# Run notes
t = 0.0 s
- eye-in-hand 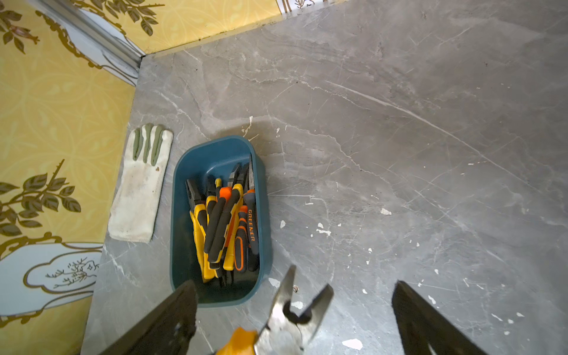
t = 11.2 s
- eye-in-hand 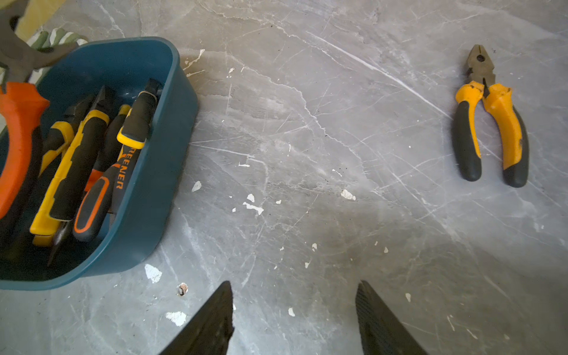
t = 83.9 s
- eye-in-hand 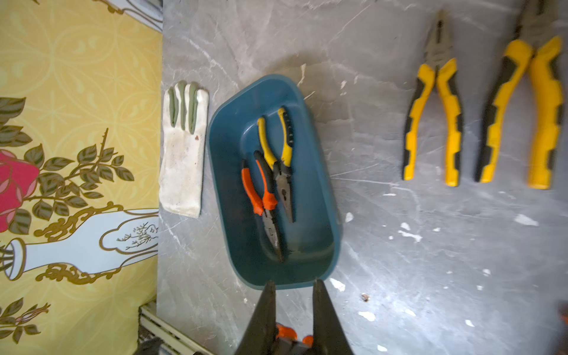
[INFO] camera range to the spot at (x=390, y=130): 24.4 centimetres
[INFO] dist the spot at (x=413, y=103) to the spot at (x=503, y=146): 9.2 centimetres
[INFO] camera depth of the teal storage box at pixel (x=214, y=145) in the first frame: 35.3 centimetres
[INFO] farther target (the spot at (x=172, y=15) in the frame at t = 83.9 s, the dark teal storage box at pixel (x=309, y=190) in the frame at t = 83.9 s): the spot at (x=172, y=15) in the frame at t = 83.9 s
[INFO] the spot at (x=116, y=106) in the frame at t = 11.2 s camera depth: 26.6 centimetres
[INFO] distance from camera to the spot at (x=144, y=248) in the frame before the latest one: 18.4 centimetres
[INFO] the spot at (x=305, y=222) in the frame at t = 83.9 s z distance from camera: 29.1 centimetres
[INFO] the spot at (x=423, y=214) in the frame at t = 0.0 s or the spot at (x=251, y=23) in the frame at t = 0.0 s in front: the spot at (x=423, y=214) in the frame at t = 0.0 s
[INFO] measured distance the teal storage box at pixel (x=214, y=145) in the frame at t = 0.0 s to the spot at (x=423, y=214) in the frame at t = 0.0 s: 34.7 centimetres
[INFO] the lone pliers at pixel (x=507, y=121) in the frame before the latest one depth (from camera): 20.1 centimetres
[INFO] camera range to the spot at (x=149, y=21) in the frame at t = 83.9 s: 46.8 centimetres
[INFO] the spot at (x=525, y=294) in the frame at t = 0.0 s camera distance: 24.1 centimetres
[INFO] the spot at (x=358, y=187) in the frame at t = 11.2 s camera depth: 20.7 centimetres
